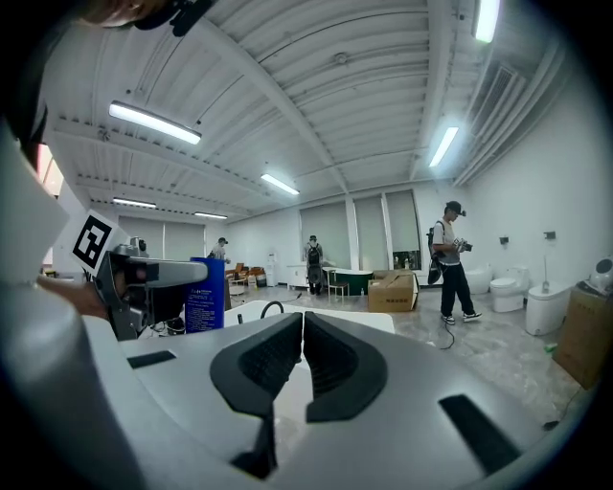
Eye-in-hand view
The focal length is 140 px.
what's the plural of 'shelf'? shelves
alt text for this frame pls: Fisheye view past a gripper's black jaws into a bright white room with people, cardboard boxes and toilets.
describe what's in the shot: A wide fisheye view shows a gripper in the foreground and a white-walled room where people wearing headgear stand among boxes, furniture and bathroom fixtures.
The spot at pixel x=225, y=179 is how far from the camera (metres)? Roughly 2.65 m
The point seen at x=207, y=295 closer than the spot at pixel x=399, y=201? Yep
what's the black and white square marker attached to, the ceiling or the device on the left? the device on the left
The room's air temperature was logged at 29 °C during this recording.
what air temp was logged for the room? The room's air temperature was logged at 29 °C.
